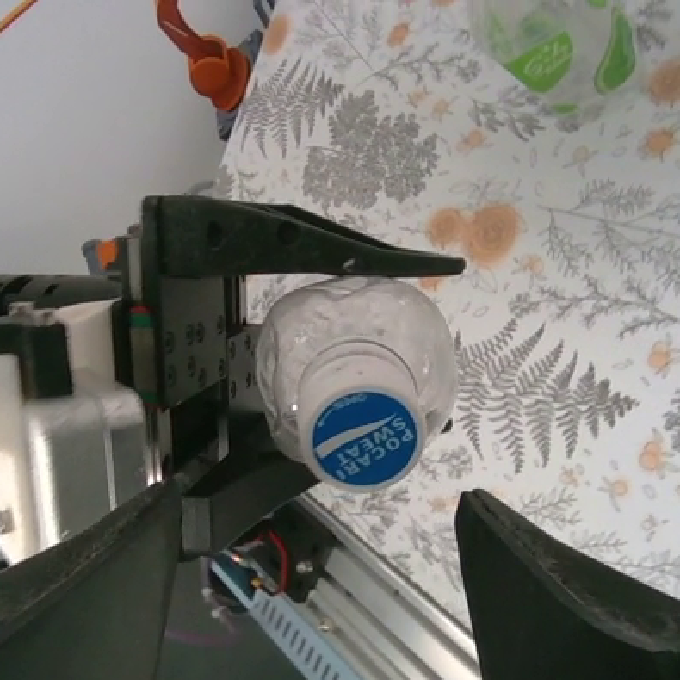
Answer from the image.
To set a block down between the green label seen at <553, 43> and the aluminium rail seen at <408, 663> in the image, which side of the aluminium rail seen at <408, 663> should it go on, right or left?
Right.

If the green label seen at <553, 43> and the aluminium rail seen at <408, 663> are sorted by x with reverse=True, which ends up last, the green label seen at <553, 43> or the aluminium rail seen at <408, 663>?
The aluminium rail.

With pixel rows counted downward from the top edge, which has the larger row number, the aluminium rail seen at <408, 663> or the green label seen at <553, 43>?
The aluminium rail.

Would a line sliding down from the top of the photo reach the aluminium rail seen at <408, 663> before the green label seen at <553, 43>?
No.

